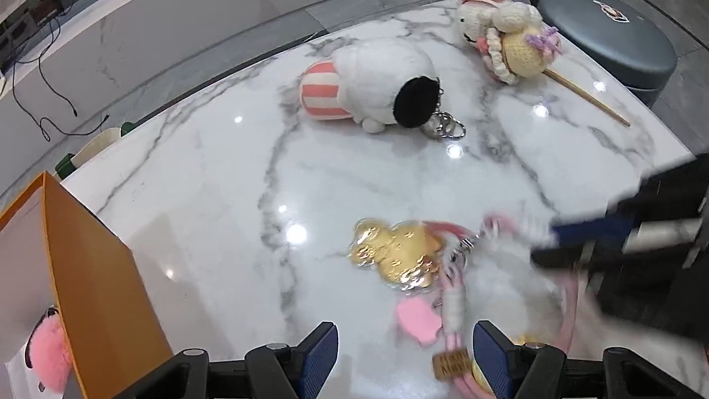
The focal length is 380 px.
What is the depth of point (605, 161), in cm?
31.2
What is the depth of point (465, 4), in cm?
33.8
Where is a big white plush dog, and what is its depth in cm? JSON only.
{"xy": [381, 82], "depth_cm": 26.1}
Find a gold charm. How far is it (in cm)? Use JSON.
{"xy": [404, 252], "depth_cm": 26.4}
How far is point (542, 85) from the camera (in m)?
0.355
